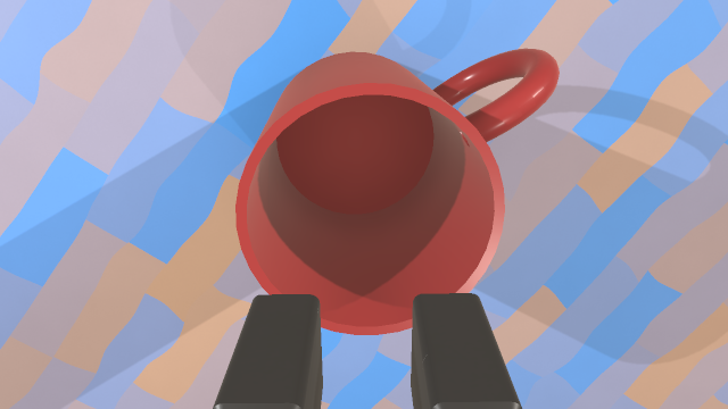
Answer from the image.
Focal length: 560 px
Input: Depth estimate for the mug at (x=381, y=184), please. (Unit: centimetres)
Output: 25.4 centimetres.
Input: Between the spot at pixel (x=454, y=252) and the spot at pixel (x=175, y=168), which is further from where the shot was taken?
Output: The spot at pixel (x=175, y=168).
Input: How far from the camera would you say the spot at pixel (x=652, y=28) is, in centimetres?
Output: 24.2 centimetres.
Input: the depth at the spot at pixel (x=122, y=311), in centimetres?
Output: 27.2 centimetres.
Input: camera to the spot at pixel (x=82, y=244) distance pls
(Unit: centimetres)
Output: 25.9 centimetres.
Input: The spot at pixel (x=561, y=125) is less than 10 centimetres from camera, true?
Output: No.
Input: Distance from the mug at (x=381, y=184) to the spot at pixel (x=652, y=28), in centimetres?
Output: 13.5 centimetres.
